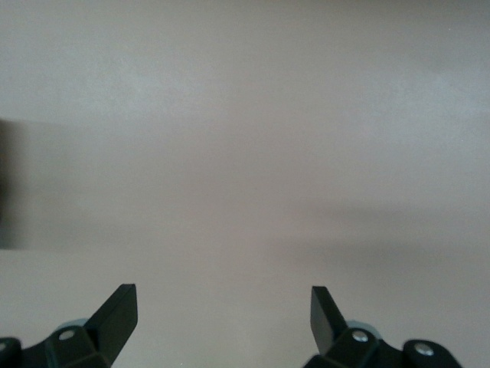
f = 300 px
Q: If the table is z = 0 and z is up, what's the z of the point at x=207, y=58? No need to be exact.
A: ~0.00 metres
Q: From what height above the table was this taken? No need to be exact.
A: ~0.55 metres
